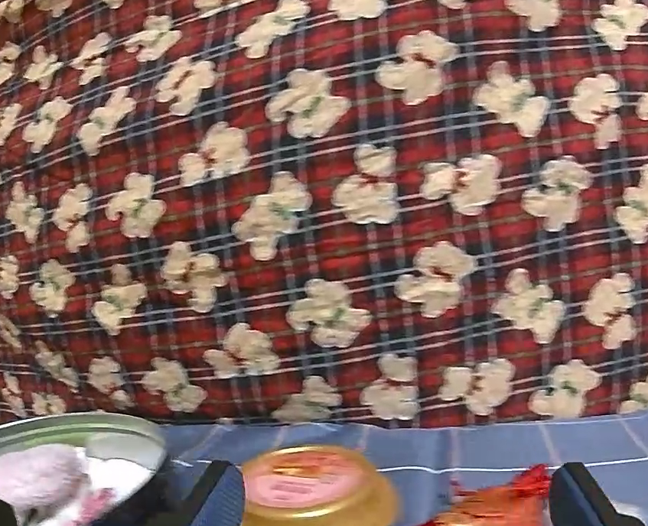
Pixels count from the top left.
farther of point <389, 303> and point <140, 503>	point <389, 303>
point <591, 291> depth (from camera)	42.3 cm
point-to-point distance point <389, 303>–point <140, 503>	29.6 cm
